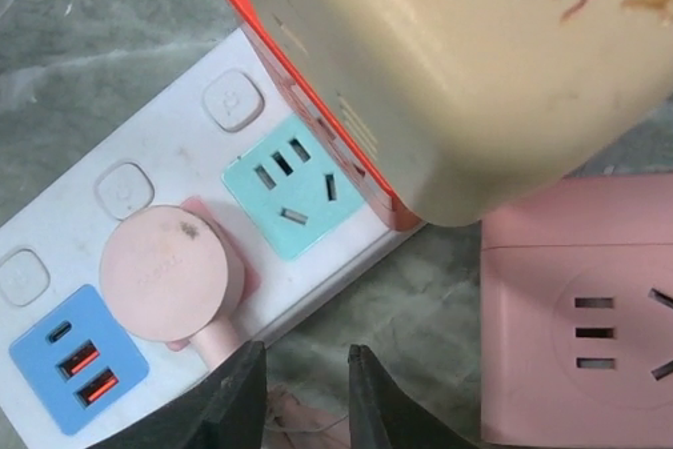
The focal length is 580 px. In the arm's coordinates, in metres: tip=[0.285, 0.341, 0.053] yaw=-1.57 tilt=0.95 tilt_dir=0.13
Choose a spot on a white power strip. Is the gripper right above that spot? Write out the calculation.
White power strip: at (157, 163)
Going straight down, the gripper lands at: (334, 348)
Offset right in the image ≈ -0.047 m
Offset up in the image ≈ 0.056 m
Image right, in the arm's axes = (cos(yaw), sin(yaw)) = (cos(-1.57), sin(-1.57)) = (0.001, -1.000)
Image up, in the arm's axes = (-sin(yaw), cos(yaw)) = (1.000, 0.001)
Move = offset right * image right + offset up * image up = -0.047 * (0.001, -1.000) + 0.056 * (1.000, 0.001) = (0.056, 0.047) m
Target = tip + move = (0.285, 0.341) + (0.056, 0.047) = (0.341, 0.388) m
Distance to move = sqrt(0.056^2 + 0.047^2) = 0.073 m
Lined up (within 0.02 m)? 0.073 >= 0.02, so no
